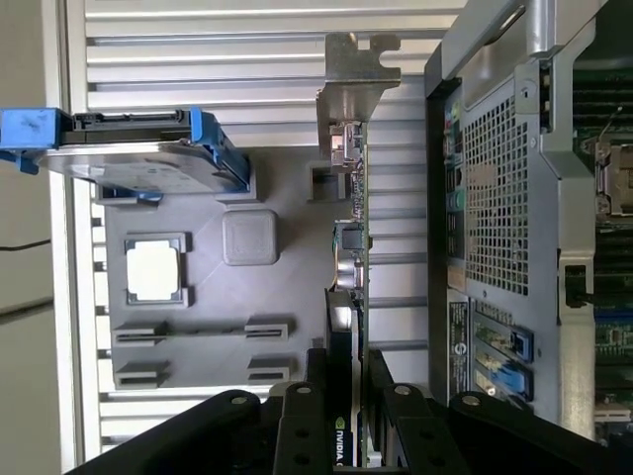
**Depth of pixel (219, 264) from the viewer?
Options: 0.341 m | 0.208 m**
0.341 m

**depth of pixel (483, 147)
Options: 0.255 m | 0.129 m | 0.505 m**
0.255 m

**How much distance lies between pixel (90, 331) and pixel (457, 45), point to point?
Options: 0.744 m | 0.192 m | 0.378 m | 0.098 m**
0.378 m

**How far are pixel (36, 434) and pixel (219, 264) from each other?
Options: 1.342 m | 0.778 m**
1.342 m

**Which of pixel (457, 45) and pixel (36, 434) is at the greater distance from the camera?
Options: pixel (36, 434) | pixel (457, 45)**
pixel (36, 434)

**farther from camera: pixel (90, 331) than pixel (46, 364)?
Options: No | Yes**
No

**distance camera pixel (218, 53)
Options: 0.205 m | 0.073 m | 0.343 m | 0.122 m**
0.343 m

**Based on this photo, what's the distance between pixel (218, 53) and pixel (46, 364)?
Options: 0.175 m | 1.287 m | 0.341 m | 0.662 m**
1.287 m

